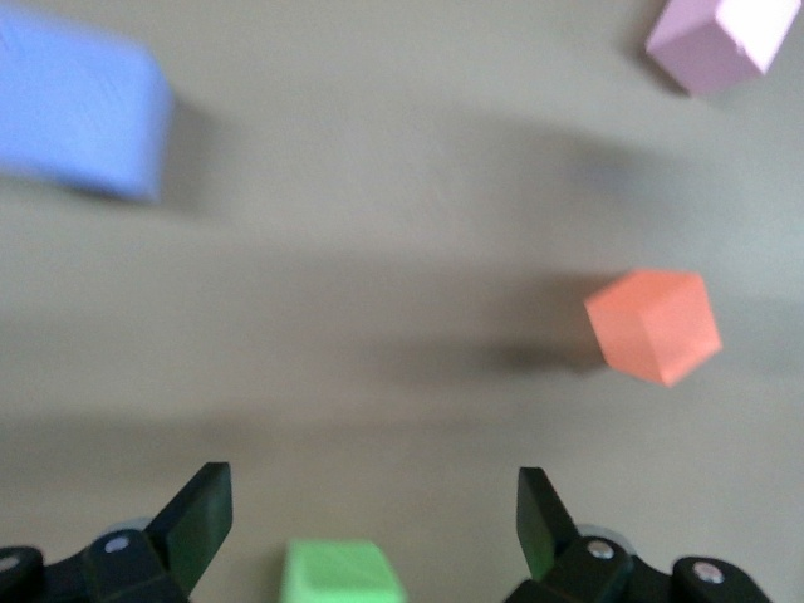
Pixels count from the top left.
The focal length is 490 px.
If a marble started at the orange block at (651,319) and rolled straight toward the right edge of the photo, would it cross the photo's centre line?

no

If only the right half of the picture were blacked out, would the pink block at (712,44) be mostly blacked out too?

yes

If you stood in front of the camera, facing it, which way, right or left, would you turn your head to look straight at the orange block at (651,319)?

left

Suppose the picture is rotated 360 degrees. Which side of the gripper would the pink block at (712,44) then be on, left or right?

right

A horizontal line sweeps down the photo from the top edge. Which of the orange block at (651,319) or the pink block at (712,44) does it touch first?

the pink block

